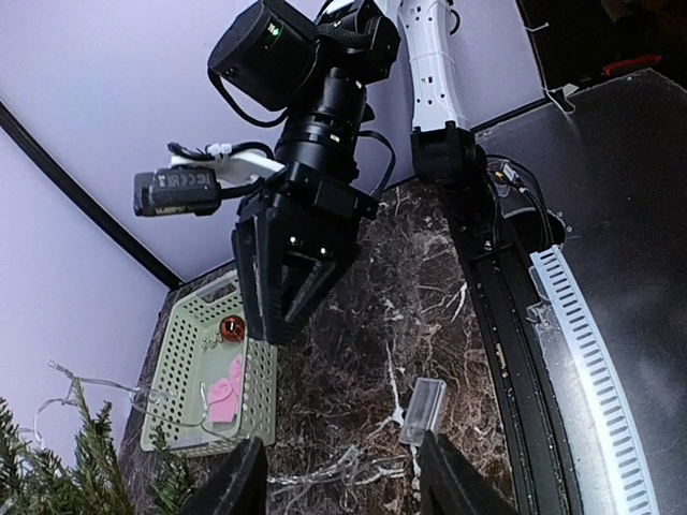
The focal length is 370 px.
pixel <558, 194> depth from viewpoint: 448mm.
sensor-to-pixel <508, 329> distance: 379mm.
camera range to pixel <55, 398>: 545mm.
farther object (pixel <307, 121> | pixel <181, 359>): Pixel <181, 359>.
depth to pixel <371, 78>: 264mm.
